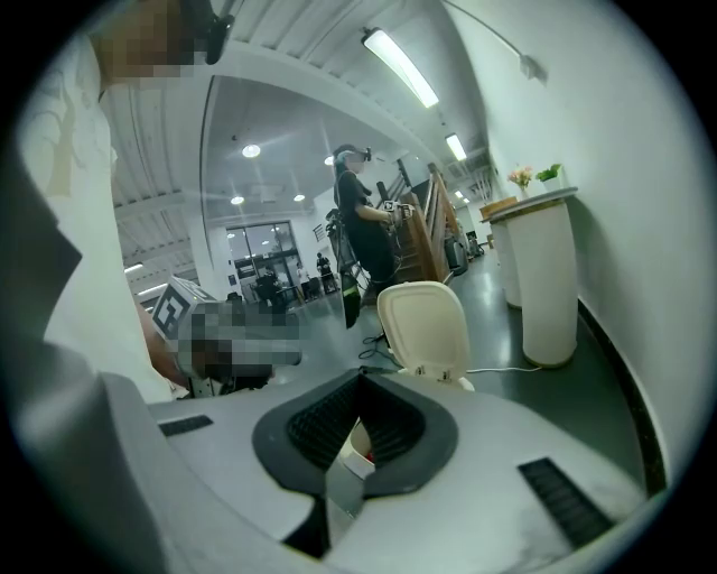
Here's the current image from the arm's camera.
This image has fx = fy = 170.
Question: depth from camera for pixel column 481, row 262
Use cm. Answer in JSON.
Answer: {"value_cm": 312.0}

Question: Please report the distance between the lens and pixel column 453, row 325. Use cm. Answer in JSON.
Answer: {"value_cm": 30.0}

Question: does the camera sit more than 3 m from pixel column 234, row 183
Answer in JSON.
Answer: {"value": true}

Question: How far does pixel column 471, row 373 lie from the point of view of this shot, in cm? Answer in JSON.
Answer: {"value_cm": 74.6}

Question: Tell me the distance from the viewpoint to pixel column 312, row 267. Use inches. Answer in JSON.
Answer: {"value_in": 231.7}

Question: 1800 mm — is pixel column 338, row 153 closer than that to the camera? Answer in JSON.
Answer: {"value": true}

